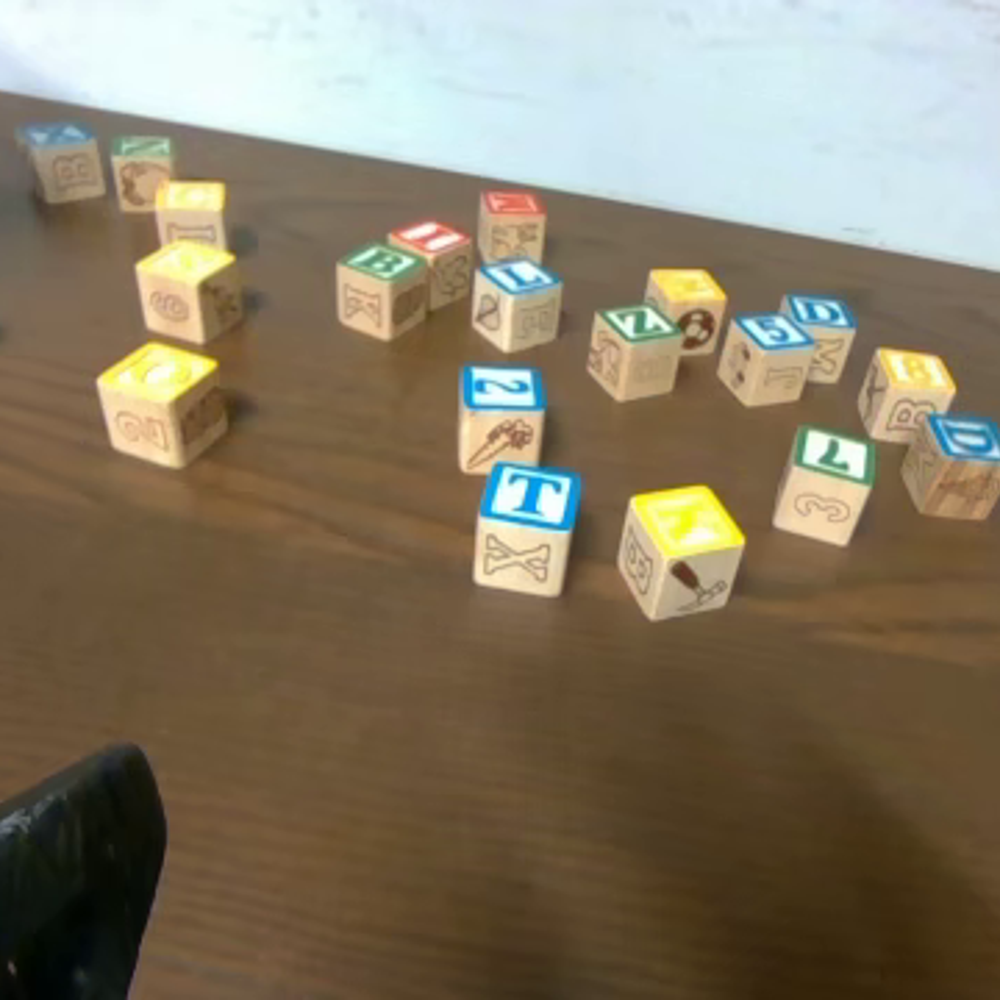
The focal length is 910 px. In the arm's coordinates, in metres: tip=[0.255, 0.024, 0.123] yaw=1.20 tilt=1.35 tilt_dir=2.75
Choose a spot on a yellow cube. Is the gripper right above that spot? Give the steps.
Yellow cube: at (679, 540)
Going straight down, the gripper lands: below the picture
Error right in the picture: about 0.033 m
Error up in the picture: about 0.163 m
Picture right, in the arm's axes = (cos(yaw), sin(yaw)) = (cos(1.20), sin(1.20)) = (0.362, 0.932)
Picture up, in the arm's axes = (-sin(yaw), cos(yaw)) = (-0.932, 0.362)
Move = error right * picture right + error up * picture up = 0.033 * (0.362, 0.932) + 0.163 * (-0.932, 0.362) = (-0.140, 0.090) m
Goal = tip + move = (0.255, 0.024) + (-0.140, 0.090) = (0.115, 0.114) m
Length of the move = sqrt((-0.140)^2 + 0.090^2) = 0.166 m
Lined up (within 0.02 m)? 0.166 >= 0.02, so no
